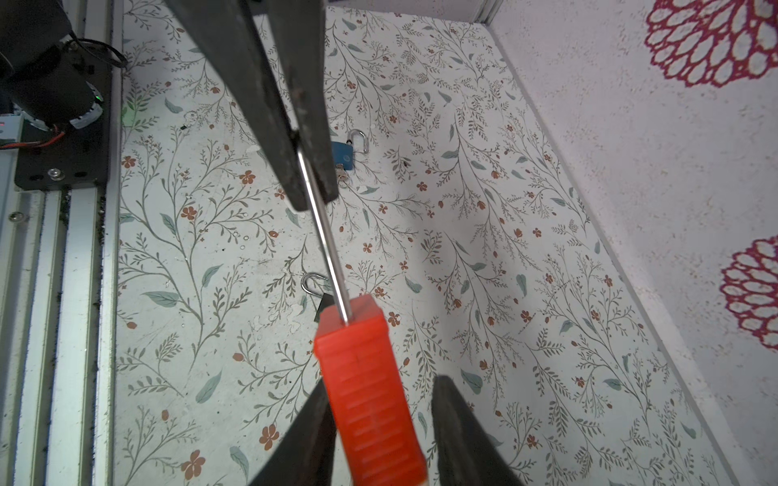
If a second camera were placed far out along the first camera's view direction, facing back at it, which object would it see as more distant, the red handle or the blue padlock?
Answer:
the red handle
Would it be incorrect to say the red handle sits farther from the lens than the blue padlock?
Answer:
yes
Working up from the photo's lower edge, would the blue padlock be met later than the red handle?
Answer:
yes
